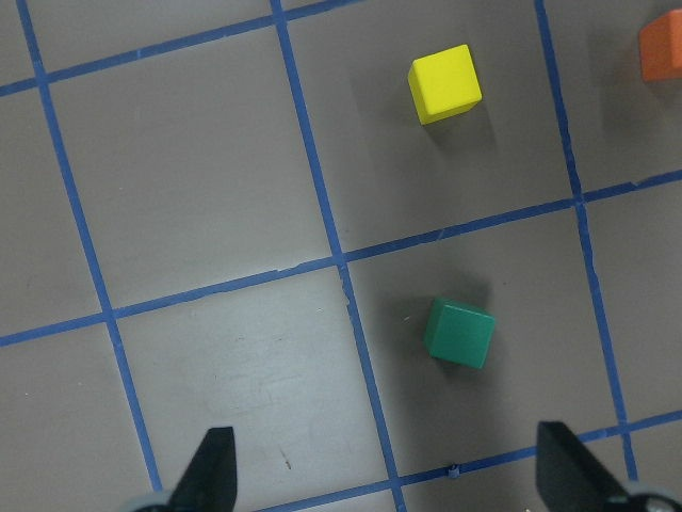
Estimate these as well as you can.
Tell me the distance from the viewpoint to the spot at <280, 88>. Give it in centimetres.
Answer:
47.1 centimetres.
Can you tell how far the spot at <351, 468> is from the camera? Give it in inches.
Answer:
20.4 inches.
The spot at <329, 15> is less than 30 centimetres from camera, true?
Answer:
No.
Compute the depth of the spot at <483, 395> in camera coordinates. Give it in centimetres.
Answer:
51.0 centimetres.
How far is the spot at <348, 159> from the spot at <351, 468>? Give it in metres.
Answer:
0.317 metres.
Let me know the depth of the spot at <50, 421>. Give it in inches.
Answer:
20.3 inches.
